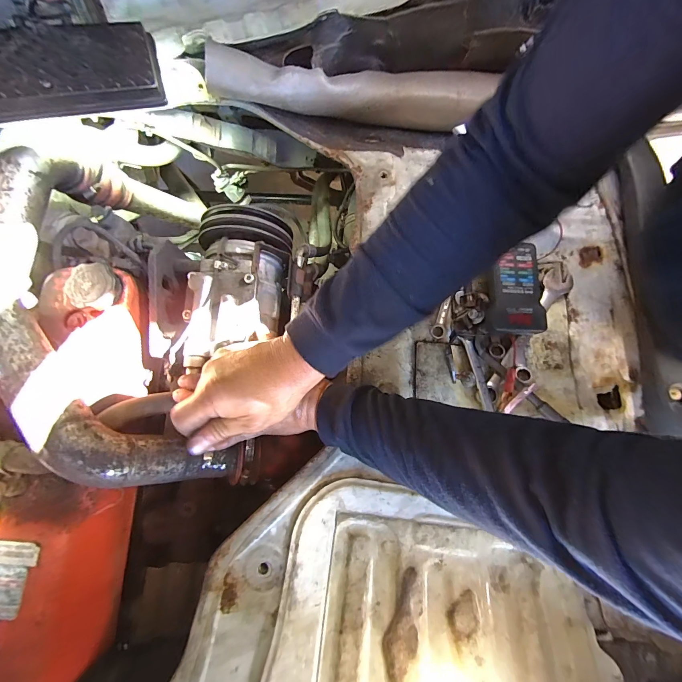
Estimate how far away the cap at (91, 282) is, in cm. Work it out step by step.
Edge pixels: (63, 286), (119, 286)
Actual span ≈ 6.6 cm
Apparent span = 119 - 63 = 56 px
Focal length ≈ 320 px
Depth = focal length × actual span / apparent span = 320 × 6.6 / 56 = 37.7 cm
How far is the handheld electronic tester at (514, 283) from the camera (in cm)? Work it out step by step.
Edge pixels: (520, 243), (534, 334)
Actual span ≈ 11.9 cm
Apparent span = √((534 - 520)² + (334 - 243)²) = 92 px
Depth = focal length × actual span / apparent span = 320 × 11.9 / 92 = 41.4 cm
